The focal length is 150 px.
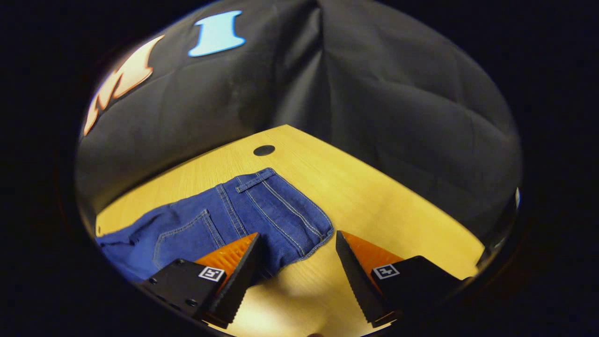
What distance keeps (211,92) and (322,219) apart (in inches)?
17.11

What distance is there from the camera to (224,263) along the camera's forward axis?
0.080m

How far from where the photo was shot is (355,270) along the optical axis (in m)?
0.079

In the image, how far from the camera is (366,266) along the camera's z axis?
0.252 feet

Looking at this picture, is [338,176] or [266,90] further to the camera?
[266,90]

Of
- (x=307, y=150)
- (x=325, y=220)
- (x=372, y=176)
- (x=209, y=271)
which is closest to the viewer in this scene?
(x=209, y=271)

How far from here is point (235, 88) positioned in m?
0.338

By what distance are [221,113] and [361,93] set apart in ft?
1.702

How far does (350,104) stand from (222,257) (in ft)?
2.192

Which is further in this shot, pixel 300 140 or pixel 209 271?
pixel 300 140

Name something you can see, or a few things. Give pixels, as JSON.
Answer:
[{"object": "waist", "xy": [281, 213]}]

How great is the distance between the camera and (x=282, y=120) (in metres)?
0.521

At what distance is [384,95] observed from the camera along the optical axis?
1.395ft

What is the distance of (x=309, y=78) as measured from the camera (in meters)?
0.480

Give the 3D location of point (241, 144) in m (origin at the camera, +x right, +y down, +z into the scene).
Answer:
(-0.174, -0.093, 0.412)

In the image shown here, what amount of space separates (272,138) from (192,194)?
0.277 metres

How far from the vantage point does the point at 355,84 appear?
1.568ft

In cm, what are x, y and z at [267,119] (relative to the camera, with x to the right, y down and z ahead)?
(-11.4, -20.9, 48.0)
